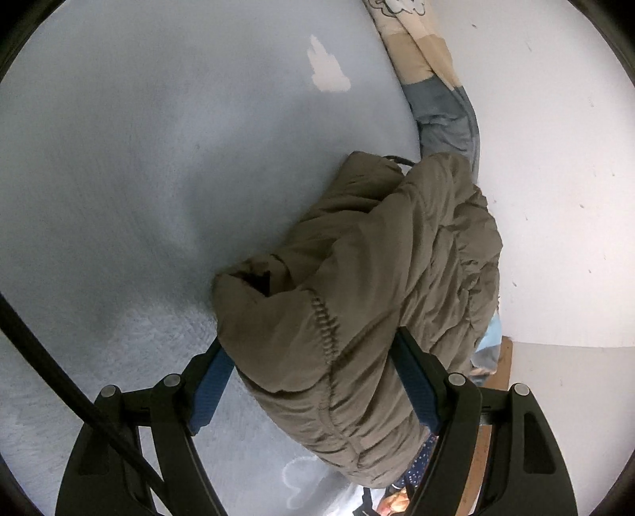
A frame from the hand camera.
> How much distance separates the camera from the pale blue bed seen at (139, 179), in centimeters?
About 8.2 centimeters.
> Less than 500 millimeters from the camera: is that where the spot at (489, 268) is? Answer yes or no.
Yes.
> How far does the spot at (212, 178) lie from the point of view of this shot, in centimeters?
About 11.2 centimeters.
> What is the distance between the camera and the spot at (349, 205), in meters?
About 0.162 meters.
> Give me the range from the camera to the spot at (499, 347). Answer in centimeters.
About 70.0 centimeters.
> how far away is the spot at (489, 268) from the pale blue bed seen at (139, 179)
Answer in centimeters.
About 30.6 centimeters.
